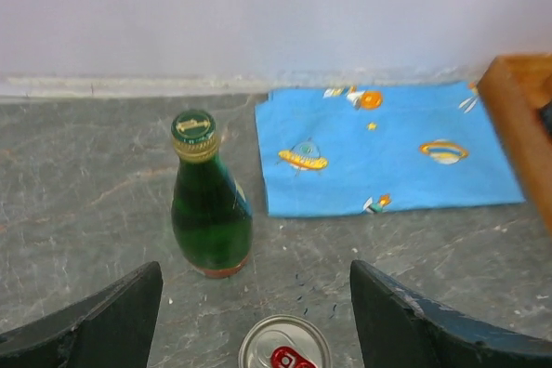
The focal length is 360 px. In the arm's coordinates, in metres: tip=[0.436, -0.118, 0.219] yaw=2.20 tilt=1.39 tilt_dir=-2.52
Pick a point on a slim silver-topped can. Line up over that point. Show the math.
Slim silver-topped can: pixel (284, 363)
Going straight down, the gripper lands at: (249, 354)
Gap right in the picture ≈ 0.017 m
Gap up in the picture ≈ -0.027 m
Picture right, in the arm's axes = (cos(yaw), sin(yaw)) = (cos(2.20), sin(2.20)) = (-0.589, 0.808)
Picture up, in the arm's axes = (-sin(yaw), cos(yaw)) = (-0.808, -0.589)
Move = gap right × picture right + gap up × picture up = 0.017 × (-0.589, 0.808) + (-0.027) × (-0.808, -0.589) = (0.012, 0.030) m
Target = tip + move = (0.436, -0.118) + (0.012, 0.030) = (0.448, -0.088) m
Distance to move = √(0.012² + 0.030²) = 0.032 m
Lined up already (within 0.02 m)? 0.032 ≥ 0.02, so no
